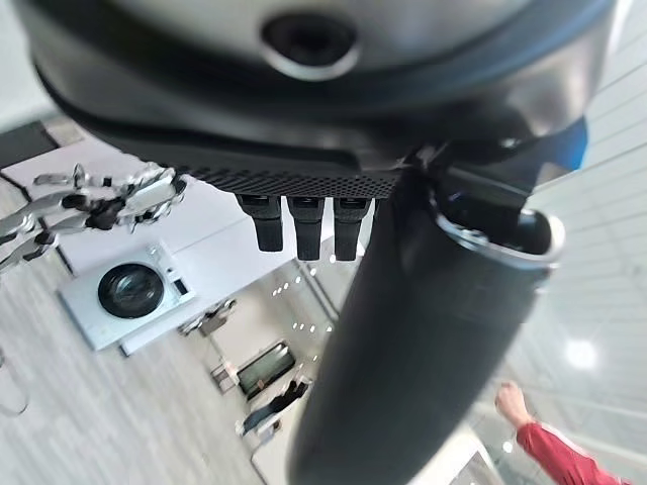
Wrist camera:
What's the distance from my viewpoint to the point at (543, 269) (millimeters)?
65 mm

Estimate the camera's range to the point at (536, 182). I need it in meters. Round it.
0.06 m

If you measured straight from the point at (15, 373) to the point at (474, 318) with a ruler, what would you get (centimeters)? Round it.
183 cm

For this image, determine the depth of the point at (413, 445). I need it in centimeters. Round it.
8 cm

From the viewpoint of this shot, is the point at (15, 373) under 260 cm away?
Yes

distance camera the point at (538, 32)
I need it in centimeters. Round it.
4 cm

